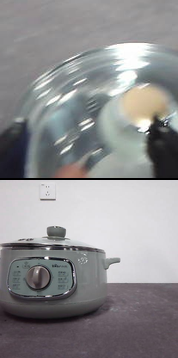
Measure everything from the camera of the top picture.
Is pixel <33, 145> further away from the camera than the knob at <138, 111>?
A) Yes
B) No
A)
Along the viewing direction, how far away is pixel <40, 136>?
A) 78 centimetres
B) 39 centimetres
B)
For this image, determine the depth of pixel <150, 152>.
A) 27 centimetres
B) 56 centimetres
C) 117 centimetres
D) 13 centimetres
D)
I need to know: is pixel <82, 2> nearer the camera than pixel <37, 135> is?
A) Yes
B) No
B)
